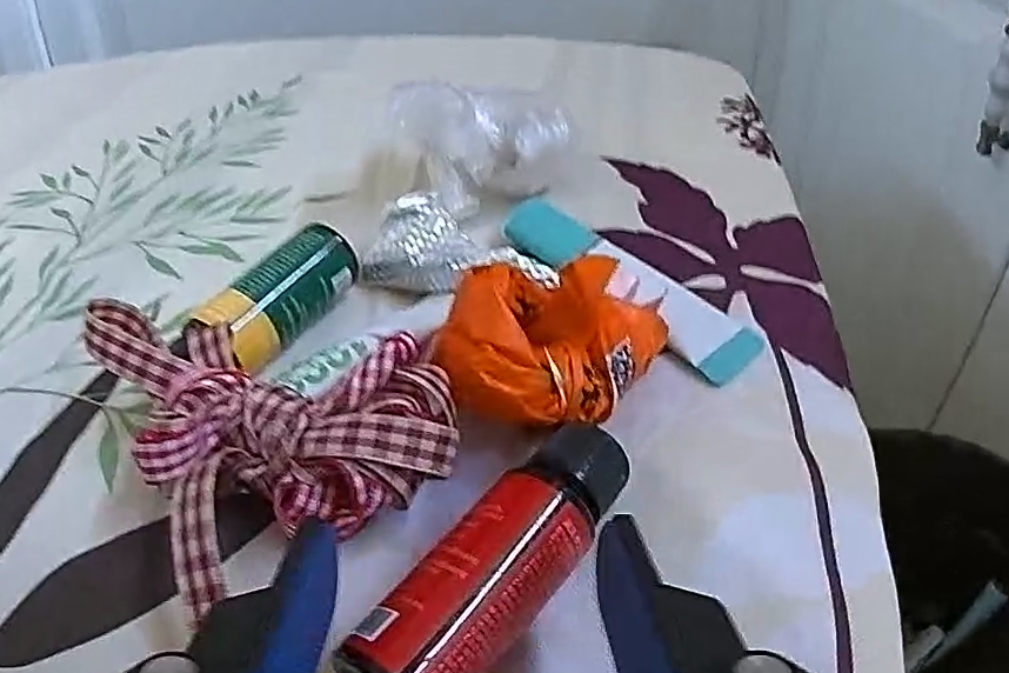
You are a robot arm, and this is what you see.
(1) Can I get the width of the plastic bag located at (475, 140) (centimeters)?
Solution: Approx. 5.5 cm.
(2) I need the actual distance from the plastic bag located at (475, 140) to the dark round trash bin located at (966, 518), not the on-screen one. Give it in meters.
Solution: Approx. 0.401 m.
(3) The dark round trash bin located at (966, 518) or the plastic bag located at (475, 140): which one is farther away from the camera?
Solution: The dark round trash bin.
